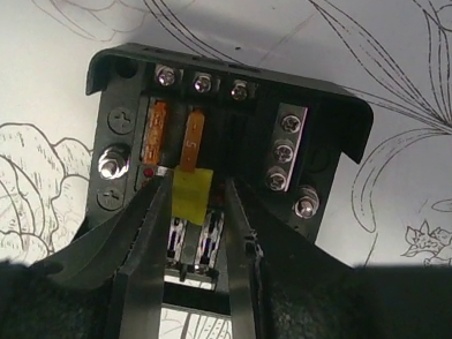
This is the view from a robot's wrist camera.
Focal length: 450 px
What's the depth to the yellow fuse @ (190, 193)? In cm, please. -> roughly 15 centimeters
